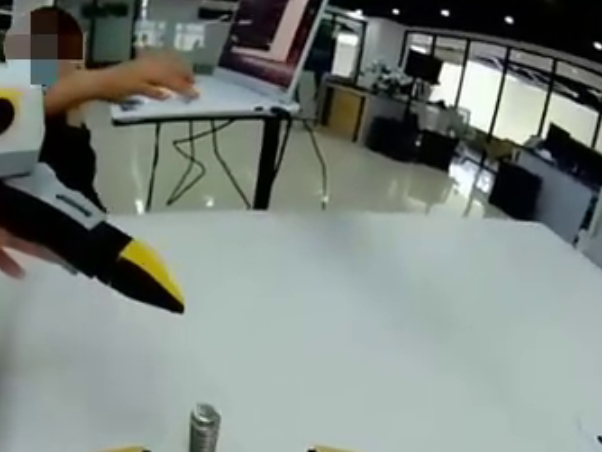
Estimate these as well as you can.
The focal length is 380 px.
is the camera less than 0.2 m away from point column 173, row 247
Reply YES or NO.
NO

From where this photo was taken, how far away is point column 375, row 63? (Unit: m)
5.22 m

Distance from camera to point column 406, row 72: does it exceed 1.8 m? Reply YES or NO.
YES

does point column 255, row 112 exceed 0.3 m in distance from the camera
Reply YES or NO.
YES

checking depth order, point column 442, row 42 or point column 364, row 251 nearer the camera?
point column 364, row 251

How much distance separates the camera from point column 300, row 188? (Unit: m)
3.11 m

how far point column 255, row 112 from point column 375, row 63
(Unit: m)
5.35 m

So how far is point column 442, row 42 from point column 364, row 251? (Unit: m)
6.14 m

